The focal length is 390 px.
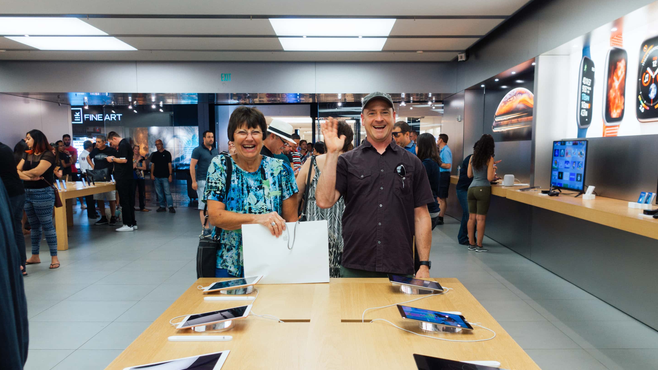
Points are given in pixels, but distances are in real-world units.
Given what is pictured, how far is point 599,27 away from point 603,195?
5.84ft

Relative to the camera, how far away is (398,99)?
891cm

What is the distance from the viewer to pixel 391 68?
826cm

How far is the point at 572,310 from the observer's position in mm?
3510

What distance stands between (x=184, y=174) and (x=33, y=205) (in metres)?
5.35

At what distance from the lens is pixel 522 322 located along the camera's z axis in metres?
3.20

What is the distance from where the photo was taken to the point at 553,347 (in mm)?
2783

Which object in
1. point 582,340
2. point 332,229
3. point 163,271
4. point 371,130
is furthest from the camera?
point 163,271

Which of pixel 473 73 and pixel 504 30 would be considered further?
pixel 473 73

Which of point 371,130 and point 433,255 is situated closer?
point 371,130

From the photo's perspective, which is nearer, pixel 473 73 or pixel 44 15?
pixel 44 15

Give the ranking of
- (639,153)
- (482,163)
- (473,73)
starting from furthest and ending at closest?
1. (473,73)
2. (482,163)
3. (639,153)

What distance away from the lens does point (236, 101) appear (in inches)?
366

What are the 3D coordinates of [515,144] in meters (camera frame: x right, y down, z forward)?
(3.00, -0.66, 6.22)

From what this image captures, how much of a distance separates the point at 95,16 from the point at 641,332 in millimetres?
7158

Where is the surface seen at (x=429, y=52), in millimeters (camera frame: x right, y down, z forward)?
(1934, -2550, 7415)

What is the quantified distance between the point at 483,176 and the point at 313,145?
4062mm

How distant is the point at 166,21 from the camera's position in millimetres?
5646

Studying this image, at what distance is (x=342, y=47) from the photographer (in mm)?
6980

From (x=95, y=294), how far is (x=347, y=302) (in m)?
3.40

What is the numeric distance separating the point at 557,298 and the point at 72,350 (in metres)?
4.25

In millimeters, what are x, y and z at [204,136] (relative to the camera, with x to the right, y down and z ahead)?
(-2329, -901, 7217)

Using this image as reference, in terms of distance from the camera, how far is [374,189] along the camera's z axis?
6.70ft
